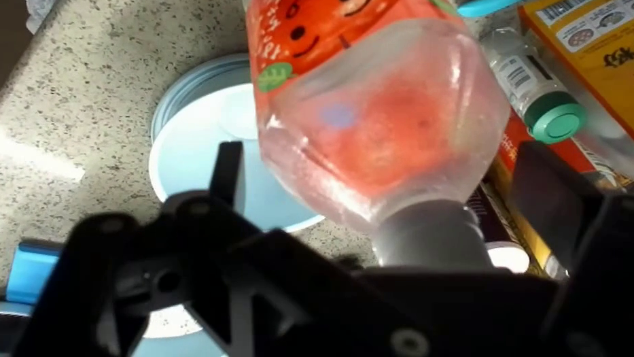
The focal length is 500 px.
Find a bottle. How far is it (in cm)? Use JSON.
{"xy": [547, 107], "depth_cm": 37.8}
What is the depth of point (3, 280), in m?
0.60
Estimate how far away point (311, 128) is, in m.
0.17
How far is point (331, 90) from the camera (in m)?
0.17
